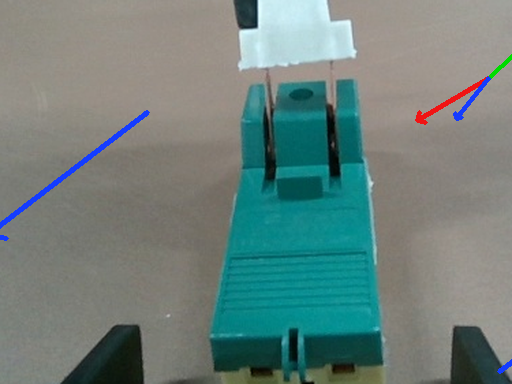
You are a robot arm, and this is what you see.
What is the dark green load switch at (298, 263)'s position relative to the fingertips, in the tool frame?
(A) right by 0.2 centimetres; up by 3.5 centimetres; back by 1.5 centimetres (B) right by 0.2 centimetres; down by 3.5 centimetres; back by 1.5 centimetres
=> (A) right by 0.2 centimetres; up by 3.5 centimetres; back by 1.5 centimetres
